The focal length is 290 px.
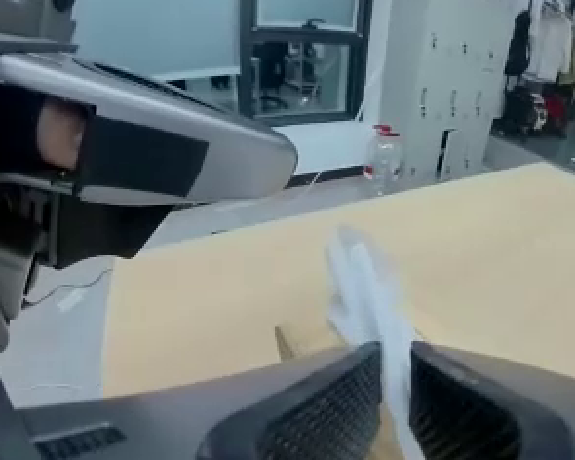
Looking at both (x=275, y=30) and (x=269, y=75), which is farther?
(x=269, y=75)

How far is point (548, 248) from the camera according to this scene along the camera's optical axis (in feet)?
1.072

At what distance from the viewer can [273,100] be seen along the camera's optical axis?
222.6cm

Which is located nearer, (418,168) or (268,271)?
(268,271)

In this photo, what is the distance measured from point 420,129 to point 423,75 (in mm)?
364

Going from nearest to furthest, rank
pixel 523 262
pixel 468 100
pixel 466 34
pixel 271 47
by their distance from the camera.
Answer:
pixel 523 262 → pixel 466 34 → pixel 468 100 → pixel 271 47

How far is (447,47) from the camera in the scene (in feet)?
4.640

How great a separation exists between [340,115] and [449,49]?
3.664ft

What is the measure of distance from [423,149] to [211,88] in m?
1.552

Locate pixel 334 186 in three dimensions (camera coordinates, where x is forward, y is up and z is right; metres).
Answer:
(2.142, 0.319, 0.331)

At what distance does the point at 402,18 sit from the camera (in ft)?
4.891

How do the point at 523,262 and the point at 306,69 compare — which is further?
the point at 306,69

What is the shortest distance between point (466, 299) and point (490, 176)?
1.326 ft

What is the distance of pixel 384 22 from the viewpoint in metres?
1.664

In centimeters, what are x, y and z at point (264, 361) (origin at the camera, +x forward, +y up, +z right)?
(26.3, -11.5, -2.5)

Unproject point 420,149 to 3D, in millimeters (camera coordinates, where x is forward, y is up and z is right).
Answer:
(1799, 552, 872)

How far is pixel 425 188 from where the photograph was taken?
49.7 cm

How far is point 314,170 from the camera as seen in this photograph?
7.200 feet

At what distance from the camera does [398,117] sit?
1794 millimetres

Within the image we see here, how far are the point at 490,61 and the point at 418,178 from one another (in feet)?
3.398

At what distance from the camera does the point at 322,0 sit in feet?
5.844

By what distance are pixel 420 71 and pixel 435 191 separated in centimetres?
141.9

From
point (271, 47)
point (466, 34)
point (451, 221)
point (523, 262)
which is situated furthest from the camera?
point (271, 47)
